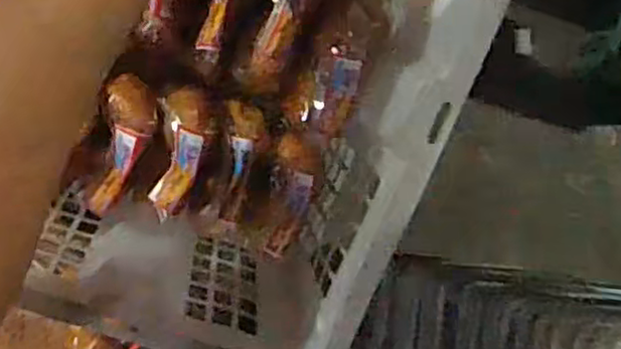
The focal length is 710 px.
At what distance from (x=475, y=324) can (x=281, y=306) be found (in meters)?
0.678

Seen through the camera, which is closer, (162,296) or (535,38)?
(162,296)

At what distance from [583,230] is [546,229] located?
7.5 cm

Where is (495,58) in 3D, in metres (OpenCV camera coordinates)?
(0.412, -0.260, 1.692)

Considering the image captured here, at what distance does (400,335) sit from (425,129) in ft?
3.406

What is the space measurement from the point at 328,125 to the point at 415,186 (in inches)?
2.89

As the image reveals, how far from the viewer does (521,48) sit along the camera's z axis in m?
1.659

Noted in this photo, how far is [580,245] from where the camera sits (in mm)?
1656

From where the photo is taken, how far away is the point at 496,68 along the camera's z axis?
5.647ft

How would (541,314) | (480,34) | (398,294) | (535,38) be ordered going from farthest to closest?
(535,38) > (398,294) > (541,314) > (480,34)

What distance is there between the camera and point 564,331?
2.700 ft

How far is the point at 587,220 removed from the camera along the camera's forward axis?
1640 millimetres

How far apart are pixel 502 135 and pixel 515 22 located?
24.7 cm

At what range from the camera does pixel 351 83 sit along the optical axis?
39.3 centimetres

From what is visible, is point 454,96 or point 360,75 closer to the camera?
point 454,96

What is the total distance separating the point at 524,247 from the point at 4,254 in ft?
5.185

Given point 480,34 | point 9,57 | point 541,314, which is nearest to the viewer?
point 9,57

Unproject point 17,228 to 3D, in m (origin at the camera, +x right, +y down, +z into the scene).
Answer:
(-0.113, 0.021, 0.264)

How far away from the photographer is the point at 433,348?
117.6 cm

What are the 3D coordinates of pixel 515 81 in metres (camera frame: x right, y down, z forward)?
(0.460, -0.209, 1.706)

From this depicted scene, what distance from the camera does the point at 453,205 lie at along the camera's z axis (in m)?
1.743

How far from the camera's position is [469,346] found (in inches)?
40.86
